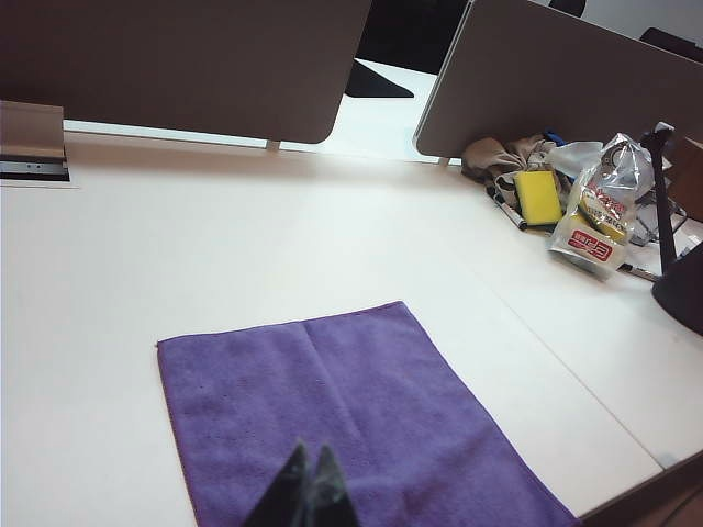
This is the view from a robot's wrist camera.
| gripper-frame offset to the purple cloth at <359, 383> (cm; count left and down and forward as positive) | -0.5, 26.5, 31.3 |
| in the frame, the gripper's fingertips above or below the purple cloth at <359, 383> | below |
